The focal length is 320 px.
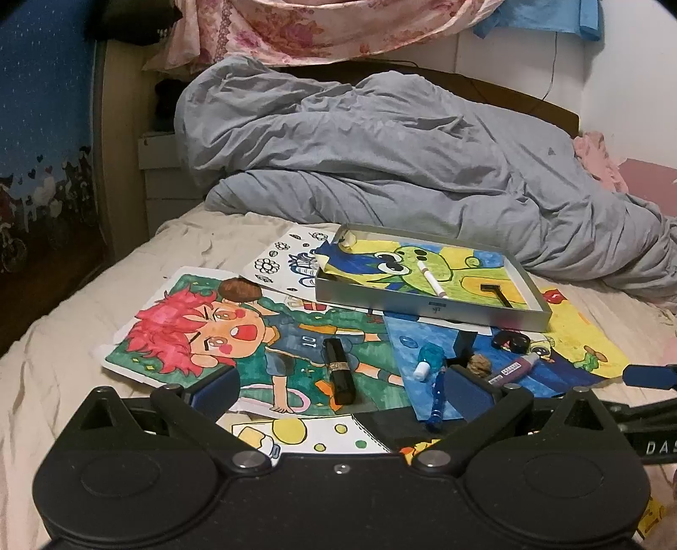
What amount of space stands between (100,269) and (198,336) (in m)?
0.907

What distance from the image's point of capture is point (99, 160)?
2.570 ft

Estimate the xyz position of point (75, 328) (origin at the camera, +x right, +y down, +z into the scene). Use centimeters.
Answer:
(-35.3, 4.8, 30.5)

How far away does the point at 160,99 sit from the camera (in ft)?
3.058

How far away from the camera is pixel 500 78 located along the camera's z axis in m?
1.089

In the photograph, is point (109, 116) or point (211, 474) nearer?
point (211, 474)

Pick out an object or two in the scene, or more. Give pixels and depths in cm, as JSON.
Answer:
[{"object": "tray", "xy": [427, 308], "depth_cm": 41.4}, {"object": "black lipstick", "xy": [339, 370], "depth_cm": 30.1}]

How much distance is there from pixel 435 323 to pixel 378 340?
0.297 ft

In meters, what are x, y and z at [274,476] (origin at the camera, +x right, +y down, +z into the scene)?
(-0.014, 0.037, 0.054)

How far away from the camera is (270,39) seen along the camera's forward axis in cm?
94.1

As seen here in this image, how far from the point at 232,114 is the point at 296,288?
0.582 m

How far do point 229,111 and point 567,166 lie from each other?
0.912 m

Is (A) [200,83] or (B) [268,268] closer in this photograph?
(B) [268,268]

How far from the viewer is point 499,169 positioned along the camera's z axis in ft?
2.137

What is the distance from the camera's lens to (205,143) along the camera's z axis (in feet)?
2.300

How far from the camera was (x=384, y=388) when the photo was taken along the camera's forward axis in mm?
312

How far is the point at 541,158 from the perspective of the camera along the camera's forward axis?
2.199ft
